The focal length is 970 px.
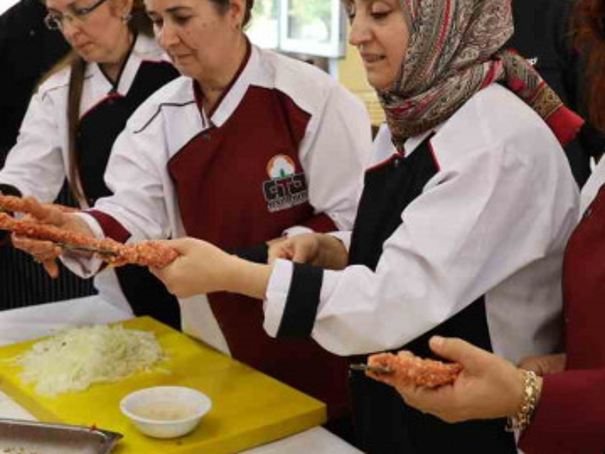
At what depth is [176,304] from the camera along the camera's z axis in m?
2.91

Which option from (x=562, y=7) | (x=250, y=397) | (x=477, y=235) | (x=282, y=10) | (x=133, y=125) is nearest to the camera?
(x=477, y=235)

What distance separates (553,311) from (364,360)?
51 centimetres

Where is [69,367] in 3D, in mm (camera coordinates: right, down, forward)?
(-540, 325, 2220)

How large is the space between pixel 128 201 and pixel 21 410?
707mm

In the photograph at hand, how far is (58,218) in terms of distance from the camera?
95.6 inches

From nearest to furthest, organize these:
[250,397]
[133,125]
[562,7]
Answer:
[250,397] → [133,125] → [562,7]

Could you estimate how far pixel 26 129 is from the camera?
3.23m

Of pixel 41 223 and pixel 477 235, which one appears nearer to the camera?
pixel 477 235

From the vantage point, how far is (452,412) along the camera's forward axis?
4.74ft

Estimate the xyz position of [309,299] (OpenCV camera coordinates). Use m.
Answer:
(0.01, 0.13, 1.80)

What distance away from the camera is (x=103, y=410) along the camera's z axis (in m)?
2.07

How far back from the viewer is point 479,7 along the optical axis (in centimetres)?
192

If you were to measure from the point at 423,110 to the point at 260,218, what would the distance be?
775 mm

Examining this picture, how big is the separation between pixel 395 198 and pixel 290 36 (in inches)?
264

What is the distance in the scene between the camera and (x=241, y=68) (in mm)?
2617

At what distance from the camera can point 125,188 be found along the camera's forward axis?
2.65 m

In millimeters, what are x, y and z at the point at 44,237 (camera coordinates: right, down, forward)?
(-593, 23, 2195)

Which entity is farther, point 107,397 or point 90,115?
point 90,115

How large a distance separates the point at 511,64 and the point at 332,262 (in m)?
0.63

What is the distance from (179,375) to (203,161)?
596 millimetres

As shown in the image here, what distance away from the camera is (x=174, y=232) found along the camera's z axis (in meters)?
2.71

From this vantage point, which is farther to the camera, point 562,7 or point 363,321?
point 562,7
